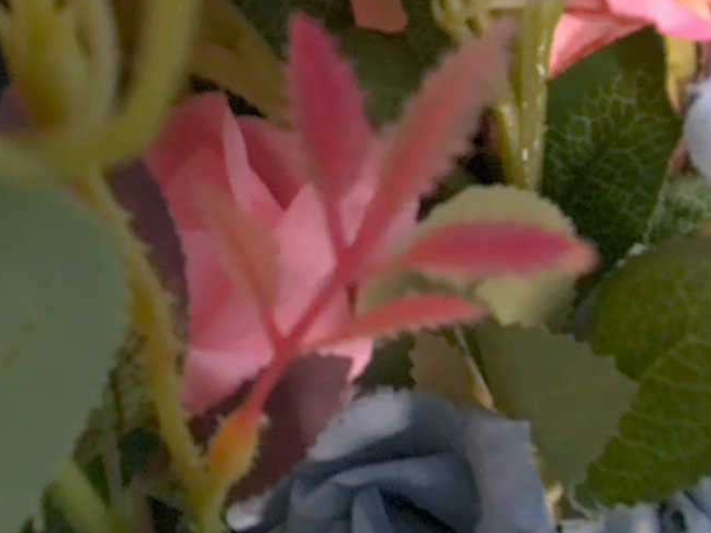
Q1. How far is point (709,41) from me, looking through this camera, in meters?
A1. 0.117 meters

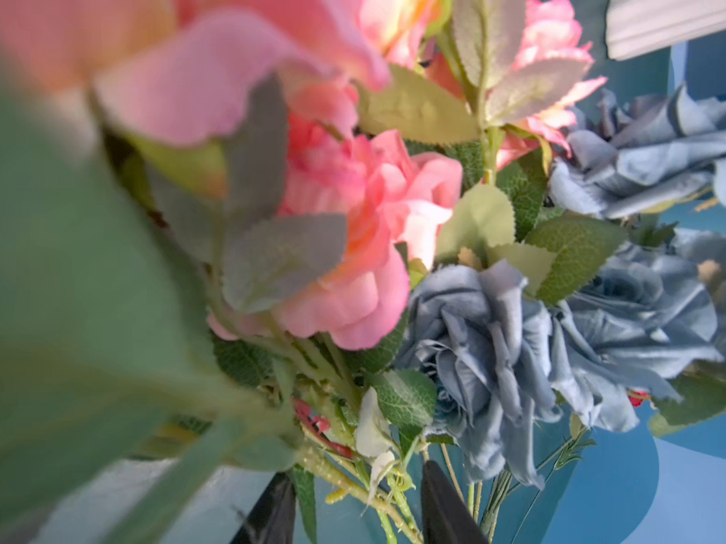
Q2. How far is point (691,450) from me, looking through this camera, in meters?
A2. 0.497 meters

